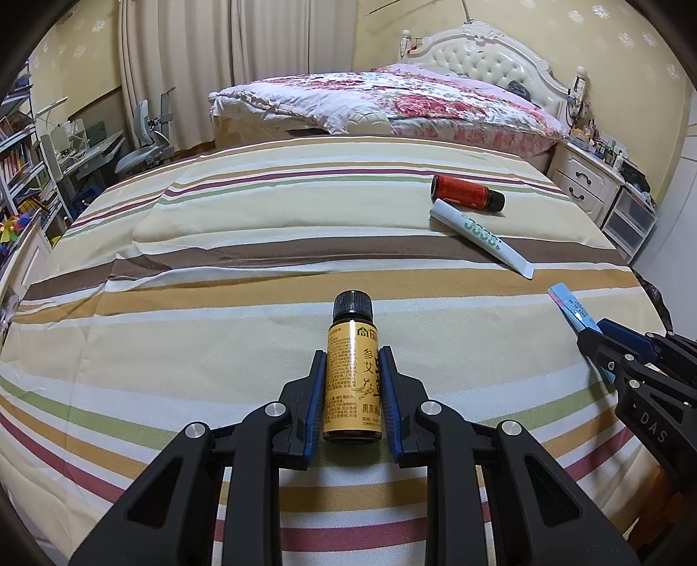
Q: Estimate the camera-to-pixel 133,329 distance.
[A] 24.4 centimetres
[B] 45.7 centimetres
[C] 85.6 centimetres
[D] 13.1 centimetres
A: [D] 13.1 centimetres
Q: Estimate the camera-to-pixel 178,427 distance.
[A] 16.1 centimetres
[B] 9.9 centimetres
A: [B] 9.9 centimetres
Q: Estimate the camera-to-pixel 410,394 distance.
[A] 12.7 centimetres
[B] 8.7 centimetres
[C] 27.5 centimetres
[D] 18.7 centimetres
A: [B] 8.7 centimetres
